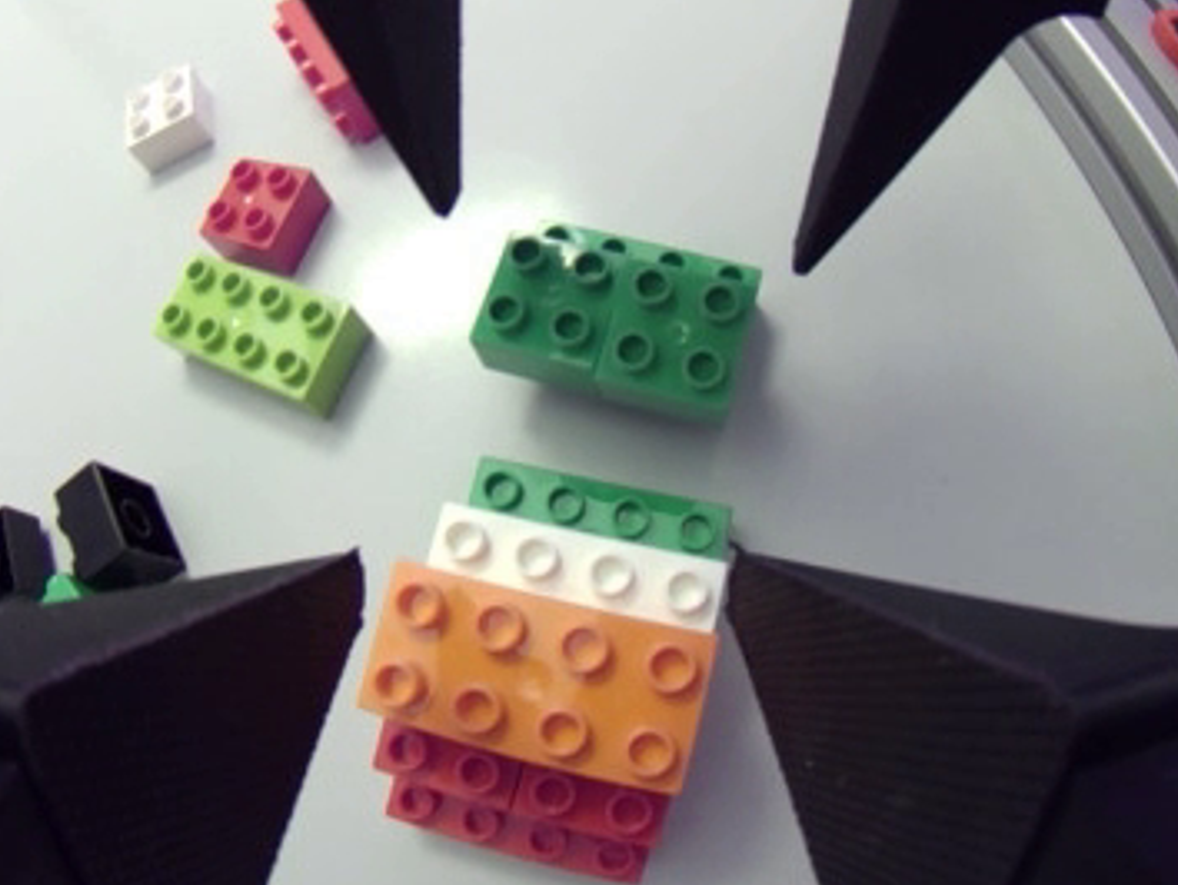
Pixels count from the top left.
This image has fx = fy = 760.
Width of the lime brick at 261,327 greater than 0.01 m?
Yes
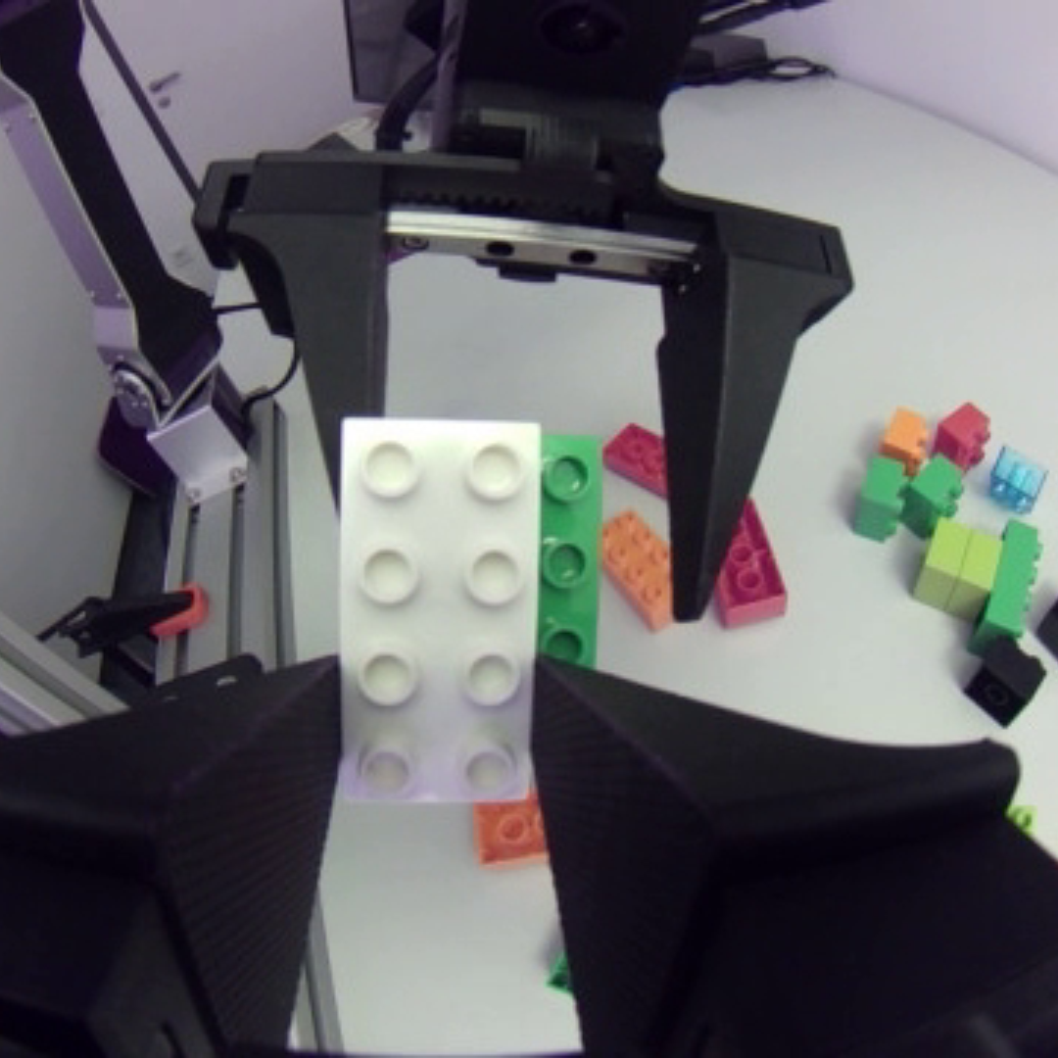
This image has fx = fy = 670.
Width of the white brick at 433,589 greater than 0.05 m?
No
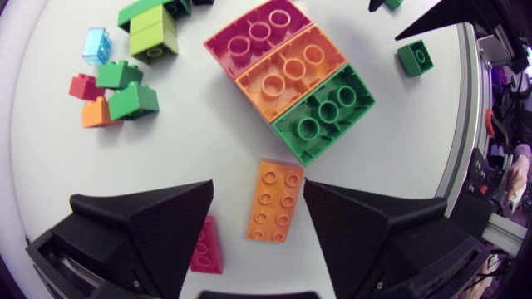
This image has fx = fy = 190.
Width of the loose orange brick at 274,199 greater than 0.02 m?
Yes
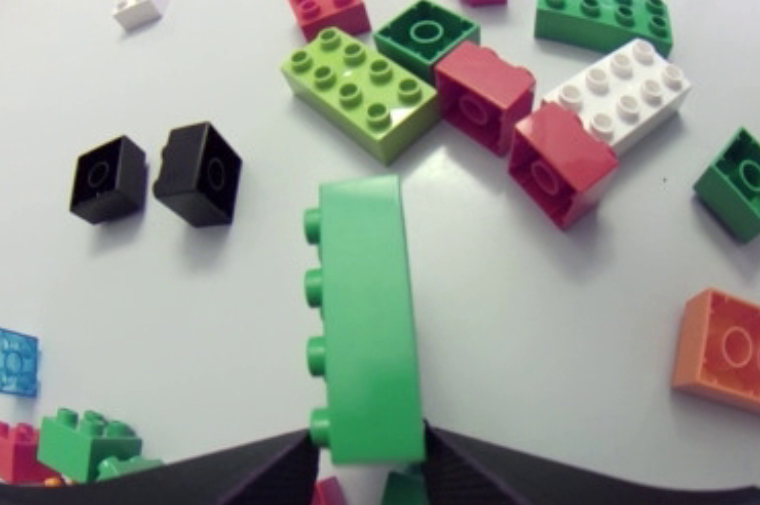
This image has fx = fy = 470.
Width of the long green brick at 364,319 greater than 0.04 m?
No
